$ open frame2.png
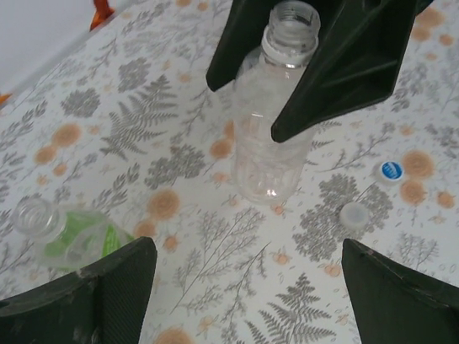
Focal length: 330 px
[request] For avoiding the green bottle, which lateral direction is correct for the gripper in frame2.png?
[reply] Right.
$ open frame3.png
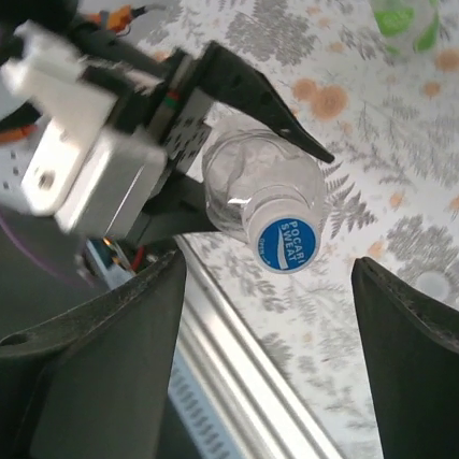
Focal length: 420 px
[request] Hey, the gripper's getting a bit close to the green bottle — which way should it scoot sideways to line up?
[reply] Right.
